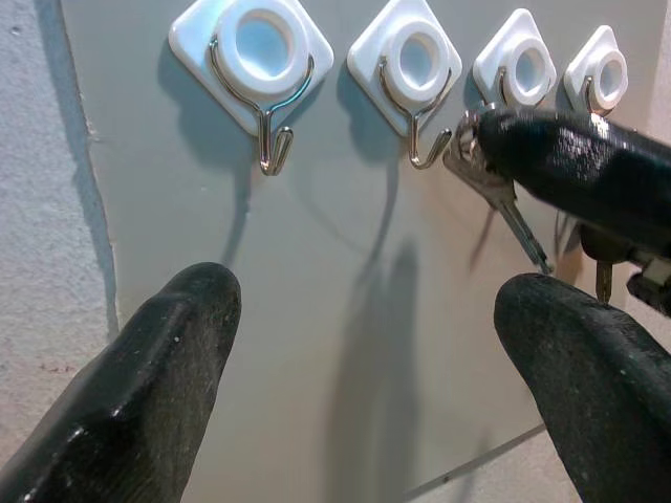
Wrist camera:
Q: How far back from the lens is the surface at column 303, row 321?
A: 15.8 centimeters
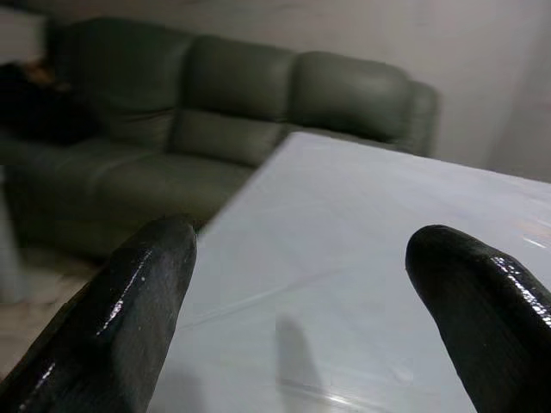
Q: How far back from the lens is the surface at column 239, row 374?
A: 17.6 centimeters
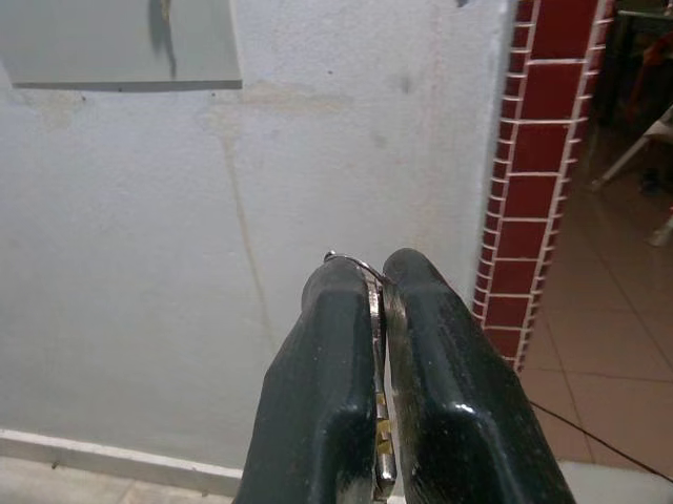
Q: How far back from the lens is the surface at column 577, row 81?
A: 37.3 centimeters
